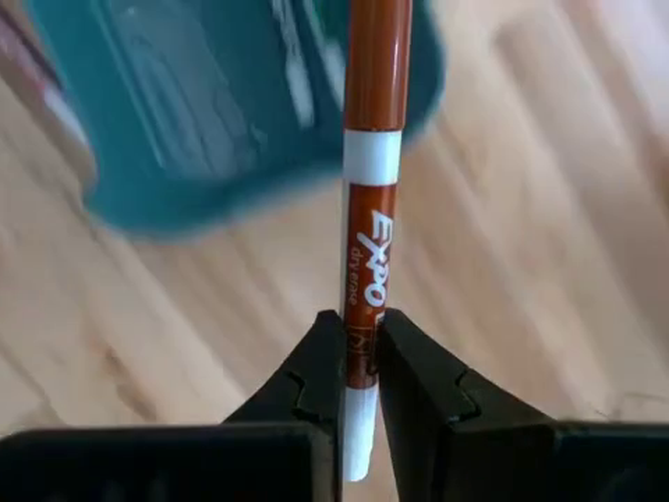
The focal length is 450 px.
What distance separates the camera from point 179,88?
22.7cm

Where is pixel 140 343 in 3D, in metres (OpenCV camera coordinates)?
(-0.109, 0.052, 0.250)

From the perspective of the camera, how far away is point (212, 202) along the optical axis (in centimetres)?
19.5

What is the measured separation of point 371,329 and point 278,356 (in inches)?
6.87

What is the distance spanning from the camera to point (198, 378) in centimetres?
25.7

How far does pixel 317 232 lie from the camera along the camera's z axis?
0.251 m

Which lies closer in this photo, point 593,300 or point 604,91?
point 604,91

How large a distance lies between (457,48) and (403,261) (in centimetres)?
11.9

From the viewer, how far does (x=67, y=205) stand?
233 millimetres

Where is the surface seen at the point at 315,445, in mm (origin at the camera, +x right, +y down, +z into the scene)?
(-2, 17, 40)

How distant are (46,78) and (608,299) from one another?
33.4 centimetres

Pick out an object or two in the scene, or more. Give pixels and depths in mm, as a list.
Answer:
- brown-and-white marker (368, 166): 85 mm

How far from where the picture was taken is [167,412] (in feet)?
0.845

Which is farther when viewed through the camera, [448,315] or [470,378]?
[448,315]

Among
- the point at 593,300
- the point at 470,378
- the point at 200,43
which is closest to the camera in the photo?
the point at 470,378

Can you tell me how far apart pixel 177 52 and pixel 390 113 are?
0.184 m

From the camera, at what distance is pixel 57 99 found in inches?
8.52

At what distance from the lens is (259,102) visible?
0.759 ft
